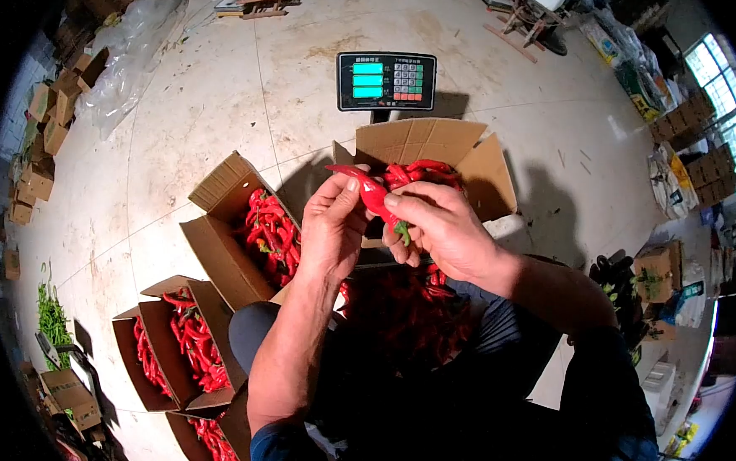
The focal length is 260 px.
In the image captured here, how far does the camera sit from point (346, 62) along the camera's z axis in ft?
1.61

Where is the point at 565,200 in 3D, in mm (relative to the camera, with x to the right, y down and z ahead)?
(809, -120, 820)

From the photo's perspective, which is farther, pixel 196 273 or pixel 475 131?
pixel 196 273

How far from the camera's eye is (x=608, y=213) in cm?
84.9

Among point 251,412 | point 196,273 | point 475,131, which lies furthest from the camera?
point 196,273

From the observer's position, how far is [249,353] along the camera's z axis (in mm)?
338

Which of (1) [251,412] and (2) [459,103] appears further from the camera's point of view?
(2) [459,103]

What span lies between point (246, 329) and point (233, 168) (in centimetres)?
38.7

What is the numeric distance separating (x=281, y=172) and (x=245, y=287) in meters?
0.43

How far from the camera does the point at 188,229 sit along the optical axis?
0.51 meters

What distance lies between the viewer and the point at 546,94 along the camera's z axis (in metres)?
0.92

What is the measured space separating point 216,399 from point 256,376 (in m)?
0.35

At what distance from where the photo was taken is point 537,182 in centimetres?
84.0

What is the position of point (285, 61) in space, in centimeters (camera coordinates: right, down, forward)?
(-36.6, -72.5, 89.8)

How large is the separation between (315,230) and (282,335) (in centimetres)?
13.7

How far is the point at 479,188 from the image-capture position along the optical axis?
567 mm

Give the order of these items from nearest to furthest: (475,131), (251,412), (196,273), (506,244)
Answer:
(251,412) → (475,131) → (196,273) → (506,244)

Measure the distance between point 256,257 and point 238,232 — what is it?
93 millimetres

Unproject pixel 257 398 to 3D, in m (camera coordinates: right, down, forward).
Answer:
(-0.146, 0.218, 0.260)

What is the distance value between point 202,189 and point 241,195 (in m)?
0.18

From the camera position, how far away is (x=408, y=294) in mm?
683

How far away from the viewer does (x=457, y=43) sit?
94.0 cm
